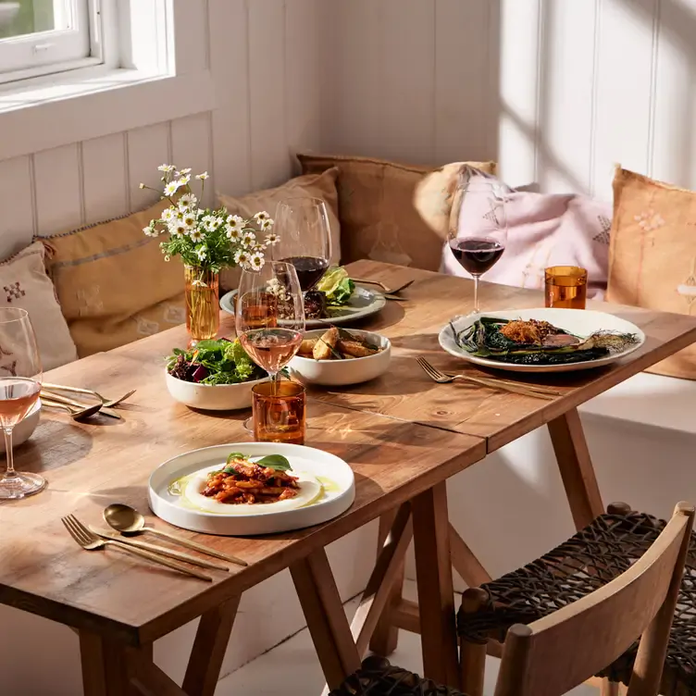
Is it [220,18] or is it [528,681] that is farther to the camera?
[220,18]

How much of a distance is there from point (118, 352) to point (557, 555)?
0.87 m

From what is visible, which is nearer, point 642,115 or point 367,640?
point 367,640

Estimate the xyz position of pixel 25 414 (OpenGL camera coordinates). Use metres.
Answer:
(-0.43, -0.09, -2.64)

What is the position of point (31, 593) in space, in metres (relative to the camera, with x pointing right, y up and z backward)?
(-0.35, -0.27, -2.19)

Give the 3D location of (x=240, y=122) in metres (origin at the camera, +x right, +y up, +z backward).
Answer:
(-0.31, 0.64, -5.60)

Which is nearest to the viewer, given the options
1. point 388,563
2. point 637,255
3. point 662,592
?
point 662,592

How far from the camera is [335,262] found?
5.56 metres

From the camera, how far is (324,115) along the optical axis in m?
6.14

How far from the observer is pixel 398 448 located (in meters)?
2.86

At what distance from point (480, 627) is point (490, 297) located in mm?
1081

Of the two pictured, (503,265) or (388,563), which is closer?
(388,563)

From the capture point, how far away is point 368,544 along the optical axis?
525cm

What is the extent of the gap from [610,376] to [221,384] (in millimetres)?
708

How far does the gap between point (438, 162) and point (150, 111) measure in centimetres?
115

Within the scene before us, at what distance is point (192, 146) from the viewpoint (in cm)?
535

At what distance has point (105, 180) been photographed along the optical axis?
4.92 meters

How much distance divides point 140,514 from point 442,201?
314 centimetres

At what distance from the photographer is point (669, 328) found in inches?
149

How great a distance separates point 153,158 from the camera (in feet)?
16.9

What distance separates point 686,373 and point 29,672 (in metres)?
1.86

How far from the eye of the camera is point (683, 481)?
458cm

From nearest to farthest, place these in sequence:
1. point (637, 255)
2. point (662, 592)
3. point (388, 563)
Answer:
1. point (662, 592)
2. point (388, 563)
3. point (637, 255)
